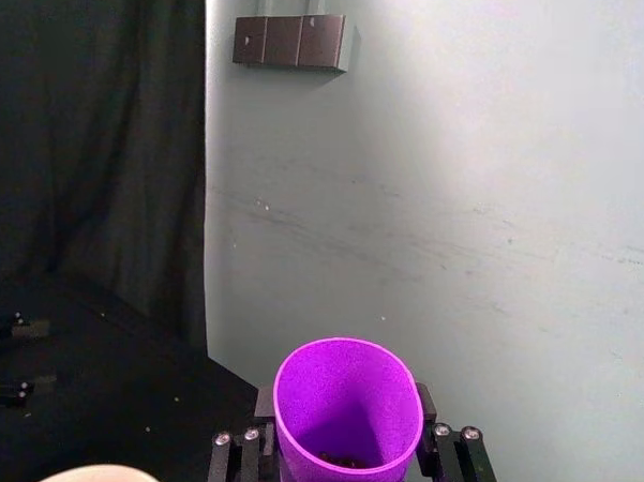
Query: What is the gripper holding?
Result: a purple cup
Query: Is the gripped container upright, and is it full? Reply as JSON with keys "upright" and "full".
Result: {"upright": true, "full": false}
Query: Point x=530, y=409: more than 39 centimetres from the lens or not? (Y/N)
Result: Y
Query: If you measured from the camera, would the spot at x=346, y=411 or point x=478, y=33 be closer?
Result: the spot at x=346, y=411
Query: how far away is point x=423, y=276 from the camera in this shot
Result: about 74.9 centimetres
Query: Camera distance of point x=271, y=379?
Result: about 101.3 centimetres
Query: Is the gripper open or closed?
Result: partly open, closed around an object
